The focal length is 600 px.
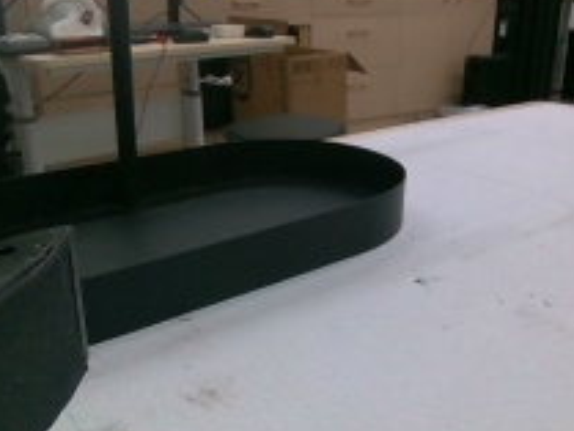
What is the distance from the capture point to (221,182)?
1.397 ft

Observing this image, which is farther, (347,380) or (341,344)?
(341,344)

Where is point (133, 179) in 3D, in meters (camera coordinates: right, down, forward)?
(-0.098, -0.023, 0.384)

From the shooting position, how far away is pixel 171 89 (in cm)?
204.7

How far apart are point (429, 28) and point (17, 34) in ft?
7.441

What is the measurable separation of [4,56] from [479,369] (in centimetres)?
147.7

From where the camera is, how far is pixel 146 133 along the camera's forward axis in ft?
6.751

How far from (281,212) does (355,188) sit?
63 millimetres

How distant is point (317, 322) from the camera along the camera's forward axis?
25.9cm

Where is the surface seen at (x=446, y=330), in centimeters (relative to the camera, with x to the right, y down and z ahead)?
(6.8, 4.9, 25.1)

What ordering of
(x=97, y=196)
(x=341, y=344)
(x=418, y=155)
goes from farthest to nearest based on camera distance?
(x=418, y=155) > (x=97, y=196) > (x=341, y=344)

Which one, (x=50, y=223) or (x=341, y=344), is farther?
(x=50, y=223)

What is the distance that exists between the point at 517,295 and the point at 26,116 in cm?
169.8

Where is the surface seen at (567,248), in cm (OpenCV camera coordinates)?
(15.6, 1.8, 32.7)

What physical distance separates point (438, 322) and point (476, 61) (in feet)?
10.930

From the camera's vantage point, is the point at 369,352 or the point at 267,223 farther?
the point at 267,223

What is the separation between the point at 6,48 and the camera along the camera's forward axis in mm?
1453

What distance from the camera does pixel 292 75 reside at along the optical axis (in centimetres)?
229.2

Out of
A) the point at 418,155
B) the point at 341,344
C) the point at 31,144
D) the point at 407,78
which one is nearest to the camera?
the point at 341,344

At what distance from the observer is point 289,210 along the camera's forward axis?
388 mm

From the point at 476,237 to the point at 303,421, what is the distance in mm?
186

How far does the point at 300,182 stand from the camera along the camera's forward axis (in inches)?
17.10

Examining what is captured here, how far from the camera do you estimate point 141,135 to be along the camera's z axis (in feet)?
6.733
